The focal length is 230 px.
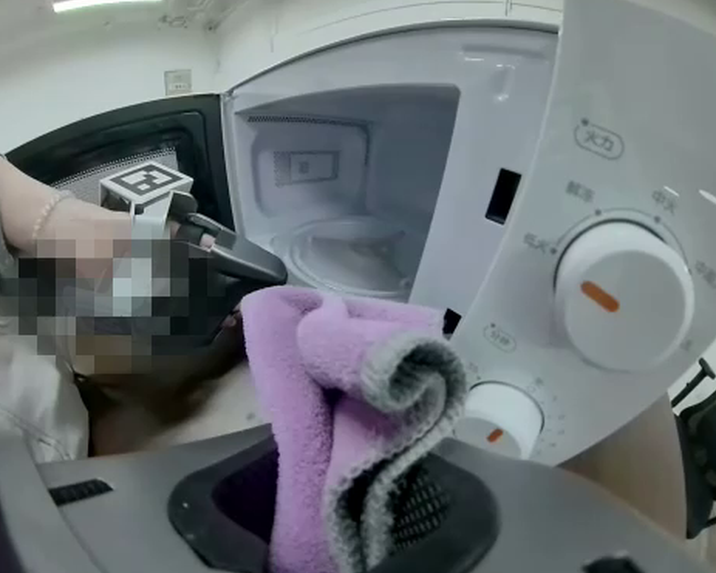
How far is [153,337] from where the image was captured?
14.8cm

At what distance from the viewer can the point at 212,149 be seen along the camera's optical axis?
0.824ft

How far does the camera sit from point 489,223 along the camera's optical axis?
4.08 inches

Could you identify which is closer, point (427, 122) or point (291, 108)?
point (291, 108)

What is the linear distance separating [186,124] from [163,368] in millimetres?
286

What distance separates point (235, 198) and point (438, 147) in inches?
12.54

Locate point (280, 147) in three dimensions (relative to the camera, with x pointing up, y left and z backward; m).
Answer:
(0.219, 0.116, -0.329)

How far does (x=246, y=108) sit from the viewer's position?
0.22 m

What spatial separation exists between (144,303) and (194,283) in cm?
4.2

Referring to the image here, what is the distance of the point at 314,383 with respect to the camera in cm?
7.9

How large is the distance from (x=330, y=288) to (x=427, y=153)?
0.29 metres

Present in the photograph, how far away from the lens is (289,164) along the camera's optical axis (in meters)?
0.36

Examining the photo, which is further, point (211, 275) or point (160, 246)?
point (211, 275)

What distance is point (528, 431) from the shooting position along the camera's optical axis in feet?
0.25

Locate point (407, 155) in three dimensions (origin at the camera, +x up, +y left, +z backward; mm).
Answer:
(234, -89, -392)

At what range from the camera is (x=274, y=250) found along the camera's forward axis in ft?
1.00

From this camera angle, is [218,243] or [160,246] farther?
[218,243]

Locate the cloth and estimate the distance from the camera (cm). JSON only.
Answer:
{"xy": [311, 379], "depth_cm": 8.0}
